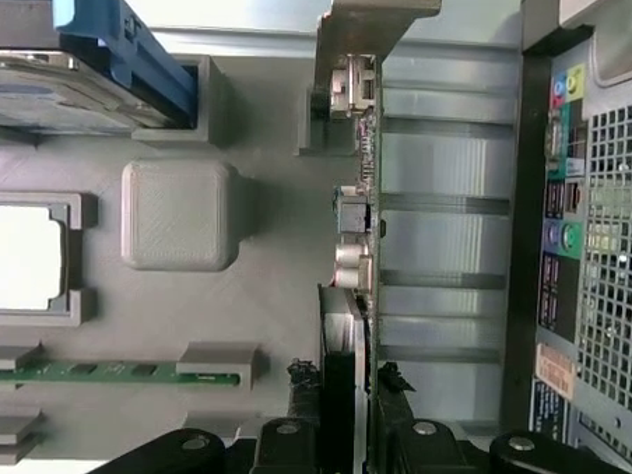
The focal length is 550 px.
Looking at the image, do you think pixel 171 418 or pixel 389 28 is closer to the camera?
pixel 389 28

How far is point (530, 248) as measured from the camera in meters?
0.27

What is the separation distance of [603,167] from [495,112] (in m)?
0.08

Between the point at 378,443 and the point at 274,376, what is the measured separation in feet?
0.54

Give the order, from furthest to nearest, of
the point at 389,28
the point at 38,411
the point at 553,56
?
the point at 38,411
the point at 553,56
the point at 389,28

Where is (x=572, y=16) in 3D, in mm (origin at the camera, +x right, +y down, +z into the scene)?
(104, -90, 218)

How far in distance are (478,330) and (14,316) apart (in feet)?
0.77

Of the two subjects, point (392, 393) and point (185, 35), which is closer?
point (392, 393)

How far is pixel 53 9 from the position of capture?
0.387 ft

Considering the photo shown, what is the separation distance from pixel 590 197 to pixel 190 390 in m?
0.21

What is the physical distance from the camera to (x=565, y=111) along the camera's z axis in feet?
0.82

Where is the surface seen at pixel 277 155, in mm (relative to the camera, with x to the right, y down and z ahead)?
(-20, -41, 279)

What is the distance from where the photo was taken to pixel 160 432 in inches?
11.23

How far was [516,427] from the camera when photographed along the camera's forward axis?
281 mm

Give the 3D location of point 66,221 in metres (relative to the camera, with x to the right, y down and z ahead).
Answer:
(-0.121, -0.008, 0.267)

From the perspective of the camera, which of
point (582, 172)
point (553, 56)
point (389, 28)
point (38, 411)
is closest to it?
point (389, 28)

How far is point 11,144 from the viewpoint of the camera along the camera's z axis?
268 millimetres

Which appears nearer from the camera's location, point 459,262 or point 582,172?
point 582,172

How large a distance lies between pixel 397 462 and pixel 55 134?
24.1 centimetres

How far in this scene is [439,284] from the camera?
291 millimetres

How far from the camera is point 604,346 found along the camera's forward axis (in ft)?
0.71

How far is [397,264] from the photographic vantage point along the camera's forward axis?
0.29m

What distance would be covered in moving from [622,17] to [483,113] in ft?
0.27
